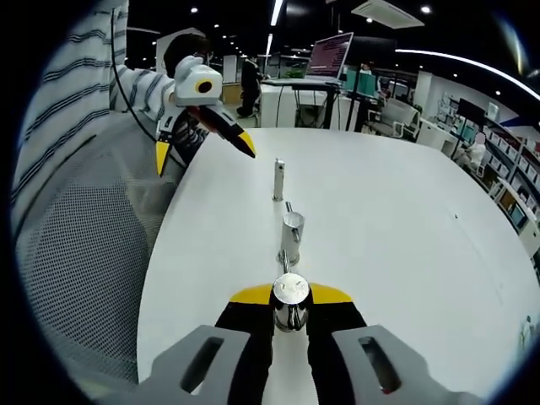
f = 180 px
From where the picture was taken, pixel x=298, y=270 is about 18.8 cm away.
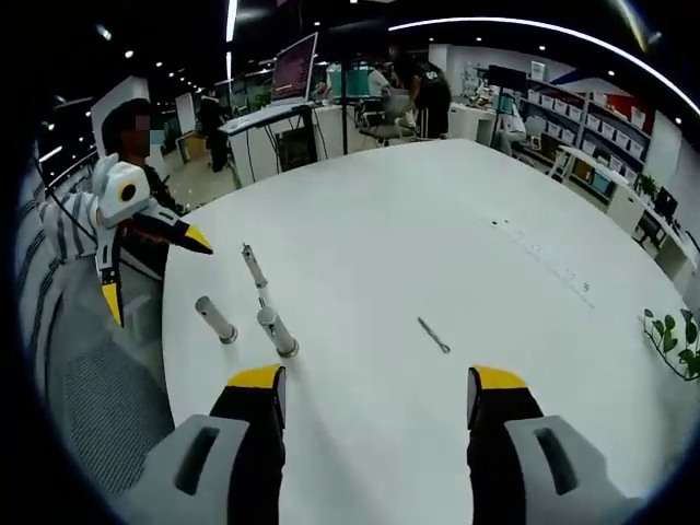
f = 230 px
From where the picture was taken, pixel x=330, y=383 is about 20.4 cm away.
